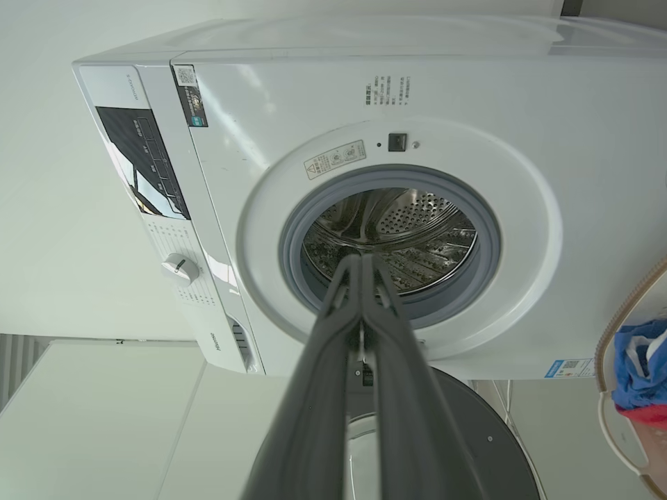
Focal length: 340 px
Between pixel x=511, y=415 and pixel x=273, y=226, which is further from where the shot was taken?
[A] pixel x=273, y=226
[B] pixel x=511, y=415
B
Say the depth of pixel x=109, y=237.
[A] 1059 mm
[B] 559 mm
A
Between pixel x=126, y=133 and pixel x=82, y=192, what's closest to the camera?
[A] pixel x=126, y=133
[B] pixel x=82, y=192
A
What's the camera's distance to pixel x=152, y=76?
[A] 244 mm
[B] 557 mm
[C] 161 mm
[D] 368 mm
D
